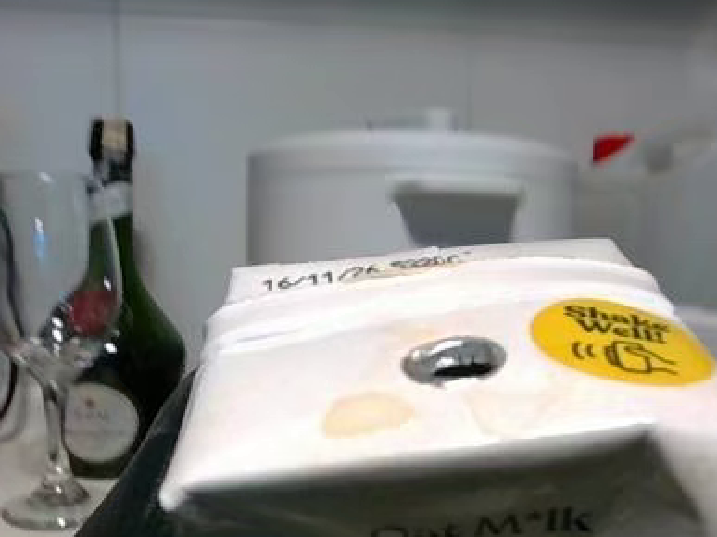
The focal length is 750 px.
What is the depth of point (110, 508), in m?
0.067
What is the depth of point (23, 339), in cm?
42.5
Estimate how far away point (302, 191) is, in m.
0.385
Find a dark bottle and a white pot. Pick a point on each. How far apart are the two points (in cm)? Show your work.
Dark bottle: pixel (119, 332), depth ≈ 47.8 cm
White pot: pixel (412, 213), depth ≈ 36.3 cm
Difference across the image ≈ 18.1 cm
Depth difference = 47.8 - 36.3 = 11.5 cm
Straight-line distance = √(difference across the image² + depth difference²) = √(18.1² + 11.5²) = 21.4 cm
